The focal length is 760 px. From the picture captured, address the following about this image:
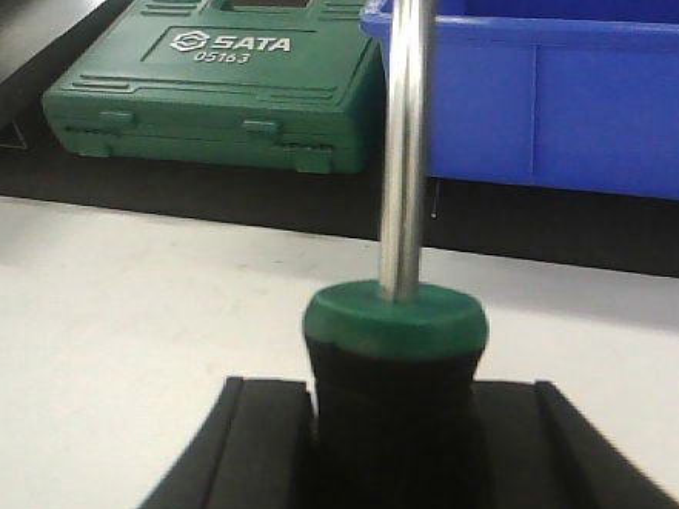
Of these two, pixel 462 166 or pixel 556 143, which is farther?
pixel 462 166

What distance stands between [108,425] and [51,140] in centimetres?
38.2

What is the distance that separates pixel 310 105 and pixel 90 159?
275 mm

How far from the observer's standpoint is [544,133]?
655mm

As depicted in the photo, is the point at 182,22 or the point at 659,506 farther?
the point at 182,22

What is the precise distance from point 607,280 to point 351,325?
61.2cm

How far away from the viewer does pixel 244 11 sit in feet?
2.916

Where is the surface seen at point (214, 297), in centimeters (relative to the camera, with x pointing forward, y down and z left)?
(71.9, 4.0, 11.5)

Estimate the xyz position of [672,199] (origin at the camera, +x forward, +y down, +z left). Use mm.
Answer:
(663, -49, -296)

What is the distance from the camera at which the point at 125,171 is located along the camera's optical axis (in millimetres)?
834

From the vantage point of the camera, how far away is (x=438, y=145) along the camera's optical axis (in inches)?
27.60

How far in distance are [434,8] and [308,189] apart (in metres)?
0.640

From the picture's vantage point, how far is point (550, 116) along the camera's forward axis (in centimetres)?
64.0

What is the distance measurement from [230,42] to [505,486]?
2.644 ft

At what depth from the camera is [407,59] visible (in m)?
0.125

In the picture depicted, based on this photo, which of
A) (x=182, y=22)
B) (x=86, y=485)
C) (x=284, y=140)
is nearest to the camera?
(x=86, y=485)

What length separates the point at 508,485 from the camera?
9.0 centimetres

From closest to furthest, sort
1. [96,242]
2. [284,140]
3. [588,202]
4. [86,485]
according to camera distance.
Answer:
[86,485], [588,202], [284,140], [96,242]

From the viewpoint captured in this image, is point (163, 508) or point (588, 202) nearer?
point (163, 508)

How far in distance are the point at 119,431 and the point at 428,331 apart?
57.2cm

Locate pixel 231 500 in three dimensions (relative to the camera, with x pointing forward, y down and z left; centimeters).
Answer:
(8.7, 2.7, 1.2)

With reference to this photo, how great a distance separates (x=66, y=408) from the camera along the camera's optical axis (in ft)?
2.123

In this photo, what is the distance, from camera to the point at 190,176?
0.811 meters
